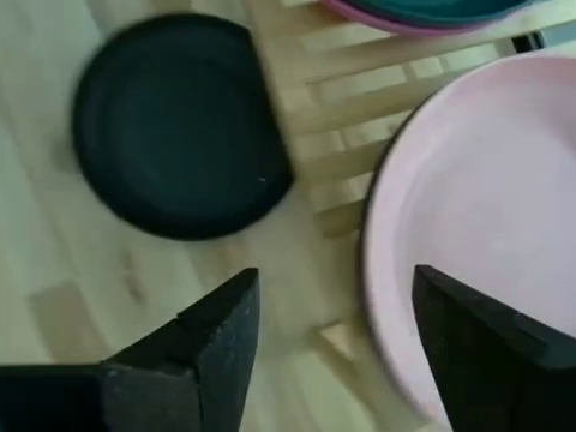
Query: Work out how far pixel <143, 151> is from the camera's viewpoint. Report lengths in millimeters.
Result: 347 millimeters
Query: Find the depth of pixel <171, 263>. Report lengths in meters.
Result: 0.348 meters
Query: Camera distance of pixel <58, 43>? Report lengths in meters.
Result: 0.347 meters
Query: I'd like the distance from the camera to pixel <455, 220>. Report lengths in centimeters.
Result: 19.9 centimeters
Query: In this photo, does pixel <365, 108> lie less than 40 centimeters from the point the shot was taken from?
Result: yes
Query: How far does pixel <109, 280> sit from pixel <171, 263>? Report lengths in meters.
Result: 0.052 meters
